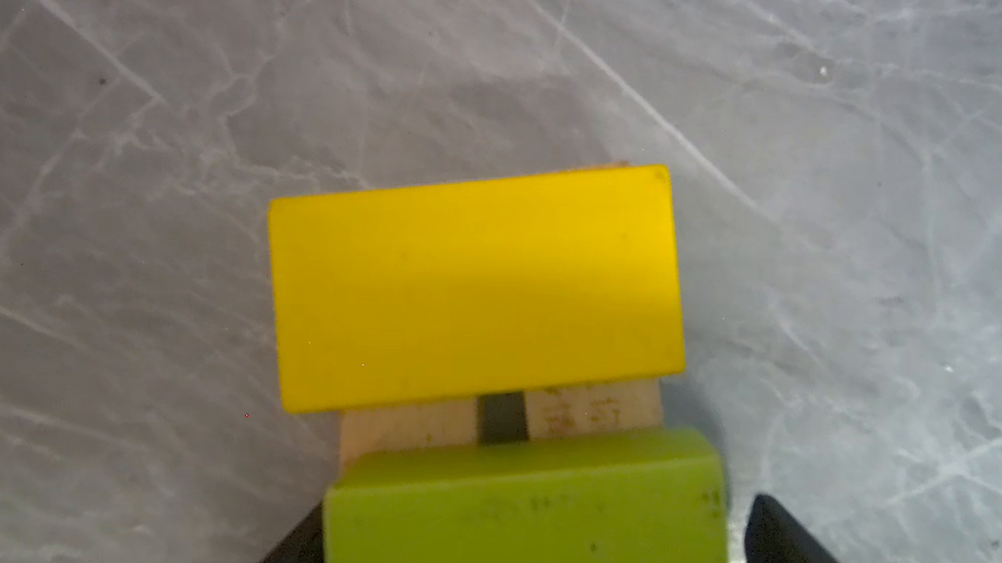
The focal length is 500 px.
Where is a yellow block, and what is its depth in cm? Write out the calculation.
Position in the image: (482, 286)
Edge pixels: (275, 307), (676, 269)
Size in the image = sqrt((676 - 275)^2 + (307 - 269)^2) = 403 px
Actual size: about 6.1 cm
Depth = focal length * actual size / size in the image = 500 * 6.1 / 403 = 7.6 cm
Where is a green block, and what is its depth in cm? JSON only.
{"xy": [521, 561], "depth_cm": 7.2}
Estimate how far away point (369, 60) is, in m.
0.104
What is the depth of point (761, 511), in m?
0.089
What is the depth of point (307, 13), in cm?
10.3
